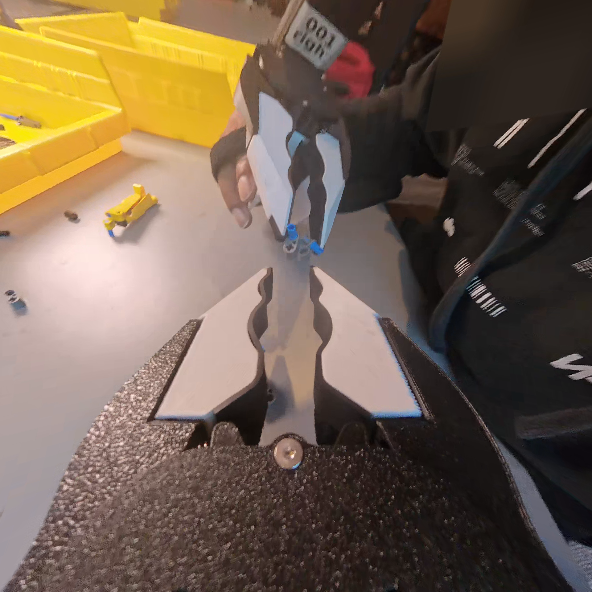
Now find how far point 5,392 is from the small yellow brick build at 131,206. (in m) 0.19
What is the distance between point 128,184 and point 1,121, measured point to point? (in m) 0.23
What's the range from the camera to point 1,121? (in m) 0.35
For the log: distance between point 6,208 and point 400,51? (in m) 1.10
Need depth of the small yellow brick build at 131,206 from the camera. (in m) 0.26
